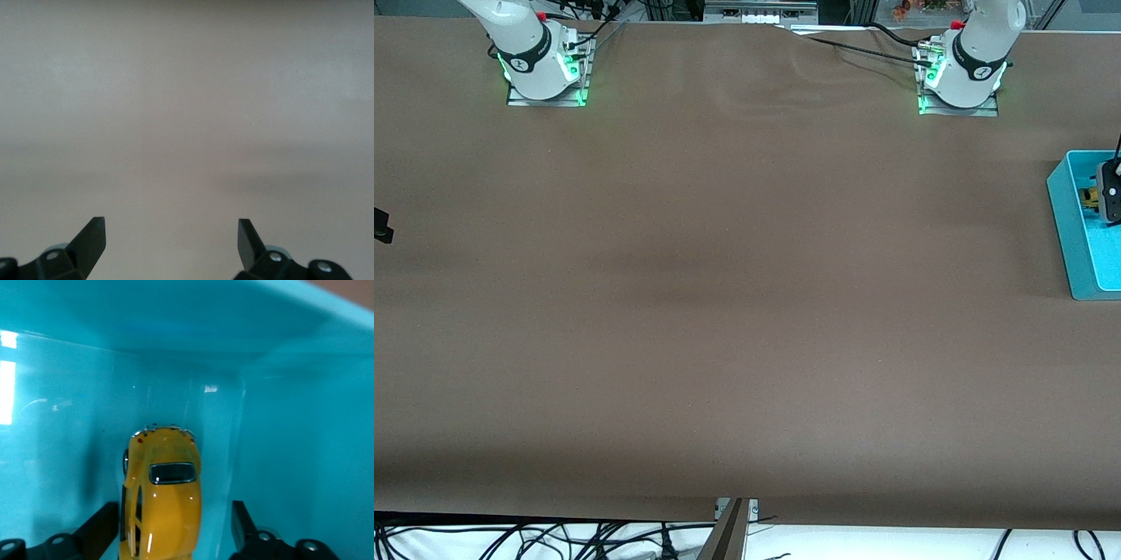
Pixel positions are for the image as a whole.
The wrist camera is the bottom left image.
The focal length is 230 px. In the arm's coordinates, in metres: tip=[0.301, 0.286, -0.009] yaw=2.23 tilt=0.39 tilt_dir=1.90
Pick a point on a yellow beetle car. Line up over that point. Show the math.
Yellow beetle car: at (161, 493)
Spot straight below the gripper: (174, 507)
Offset right in the image ≈ -0.020 m
Offset up in the image ≈ 0.040 m
Image right, in the arm's axes = (cos(yaw), sin(yaw)) = (cos(2.23), sin(2.23)) = (-0.612, 0.790)
Image up, in the arm's axes = (-sin(yaw), cos(yaw)) = (-0.790, -0.612)
Move = offset right × image right + offset up × image up = -0.020 × (-0.612, 0.790) + 0.040 × (-0.790, -0.612) = (-0.019, -0.040) m
Target = tip + move = (0.301, 0.286) + (-0.019, -0.040) = (0.282, 0.246) m
Length of the move = √((-0.019)² + (-0.040)²) = 0.044 m
Lined up before moving (within 0.02 m)? 0.044 ≥ 0.02, so no
